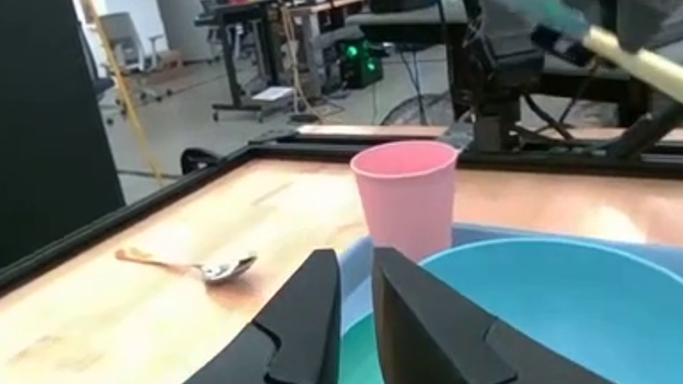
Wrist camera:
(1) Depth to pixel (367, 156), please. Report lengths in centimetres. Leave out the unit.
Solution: 49.0
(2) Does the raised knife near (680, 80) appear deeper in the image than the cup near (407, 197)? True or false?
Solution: False.
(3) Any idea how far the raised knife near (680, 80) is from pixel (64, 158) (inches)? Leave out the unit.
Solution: 107.0
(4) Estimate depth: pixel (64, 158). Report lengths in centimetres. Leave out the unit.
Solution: 260.5
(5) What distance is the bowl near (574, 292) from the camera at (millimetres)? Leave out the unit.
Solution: 343
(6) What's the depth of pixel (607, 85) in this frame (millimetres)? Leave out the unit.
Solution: 896
